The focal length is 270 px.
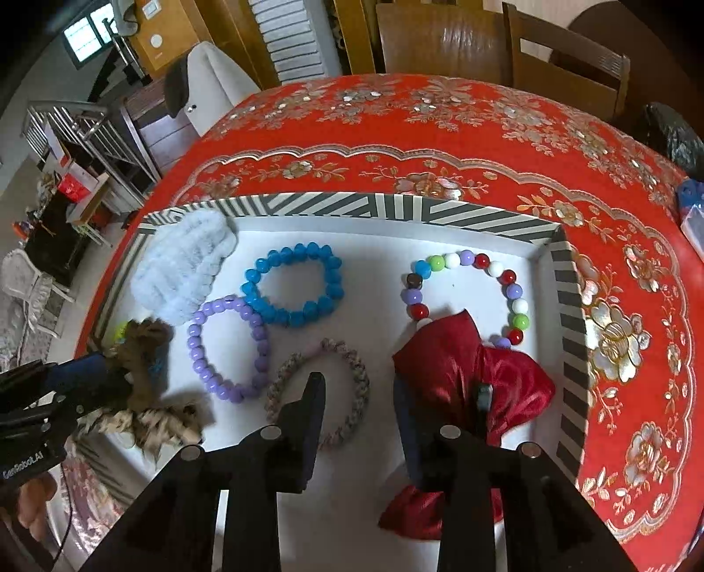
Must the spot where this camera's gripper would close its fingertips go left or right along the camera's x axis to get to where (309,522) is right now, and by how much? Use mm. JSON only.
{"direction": "left", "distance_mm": 25}

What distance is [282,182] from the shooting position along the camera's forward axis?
0.703ft

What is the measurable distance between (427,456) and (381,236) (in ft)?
0.424

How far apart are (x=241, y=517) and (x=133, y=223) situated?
386 millimetres

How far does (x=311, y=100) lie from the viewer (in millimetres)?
290

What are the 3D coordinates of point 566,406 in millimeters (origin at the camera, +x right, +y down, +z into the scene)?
(95, 42, 89)

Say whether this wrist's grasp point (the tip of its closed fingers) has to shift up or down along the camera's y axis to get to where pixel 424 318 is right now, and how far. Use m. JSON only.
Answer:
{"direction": "up", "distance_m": 0.033}

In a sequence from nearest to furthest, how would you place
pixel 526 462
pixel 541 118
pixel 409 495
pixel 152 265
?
pixel 526 462, pixel 409 495, pixel 152 265, pixel 541 118

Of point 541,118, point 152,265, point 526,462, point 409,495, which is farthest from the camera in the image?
point 541,118

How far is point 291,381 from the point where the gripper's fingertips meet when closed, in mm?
37

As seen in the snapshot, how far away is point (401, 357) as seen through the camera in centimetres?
12.5

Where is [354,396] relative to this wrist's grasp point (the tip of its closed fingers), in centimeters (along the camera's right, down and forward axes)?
(-0.1, 0.6, 0.3)

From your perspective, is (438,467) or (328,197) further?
(328,197)

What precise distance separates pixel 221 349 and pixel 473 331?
0.479 feet

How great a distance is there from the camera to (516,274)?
139mm

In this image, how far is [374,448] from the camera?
0.396 ft

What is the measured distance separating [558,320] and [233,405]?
184mm

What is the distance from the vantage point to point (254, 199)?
0.517 ft

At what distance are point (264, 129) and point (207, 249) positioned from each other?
0.223 meters

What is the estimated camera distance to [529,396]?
0.325 ft

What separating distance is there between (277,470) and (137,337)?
0.498 feet

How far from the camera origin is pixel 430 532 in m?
0.088

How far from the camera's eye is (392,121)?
0.758 feet

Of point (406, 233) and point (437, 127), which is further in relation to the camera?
point (437, 127)

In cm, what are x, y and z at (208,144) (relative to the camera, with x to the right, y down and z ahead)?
(-21.5, -24.6, 29.9)

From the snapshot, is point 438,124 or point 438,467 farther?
point 438,124

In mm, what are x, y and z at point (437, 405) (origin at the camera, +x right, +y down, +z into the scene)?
(36, 40, 109)
